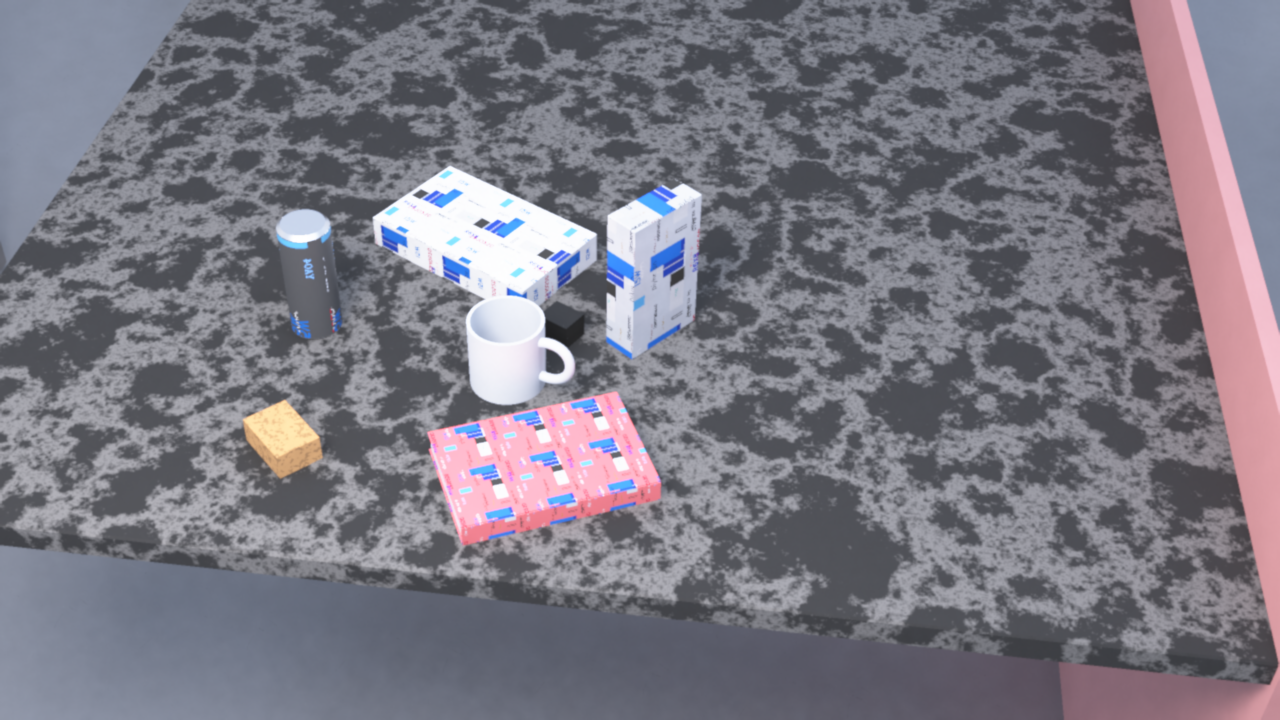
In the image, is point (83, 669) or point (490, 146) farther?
point (83, 669)

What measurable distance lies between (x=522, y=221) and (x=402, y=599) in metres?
0.820

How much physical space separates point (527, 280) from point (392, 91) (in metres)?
0.474

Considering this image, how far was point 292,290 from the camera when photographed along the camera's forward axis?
1.623m

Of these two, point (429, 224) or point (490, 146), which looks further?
point (490, 146)

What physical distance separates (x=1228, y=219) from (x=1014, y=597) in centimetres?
51.1

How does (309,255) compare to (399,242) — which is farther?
(399,242)

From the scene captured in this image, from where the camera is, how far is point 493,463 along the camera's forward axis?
1500mm

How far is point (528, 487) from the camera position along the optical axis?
58.17 inches

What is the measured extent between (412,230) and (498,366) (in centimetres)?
26.2

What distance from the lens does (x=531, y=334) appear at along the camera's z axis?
1.621 m

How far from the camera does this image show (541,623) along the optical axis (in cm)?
234.2

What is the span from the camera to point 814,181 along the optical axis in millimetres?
1903

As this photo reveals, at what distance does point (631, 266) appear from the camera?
1575 millimetres

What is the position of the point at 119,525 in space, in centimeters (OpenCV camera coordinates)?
(-47.7, 15.2, 146.2)

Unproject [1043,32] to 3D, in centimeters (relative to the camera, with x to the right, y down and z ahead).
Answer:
(55.2, -44.8, 218.5)

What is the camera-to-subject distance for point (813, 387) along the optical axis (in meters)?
1.626
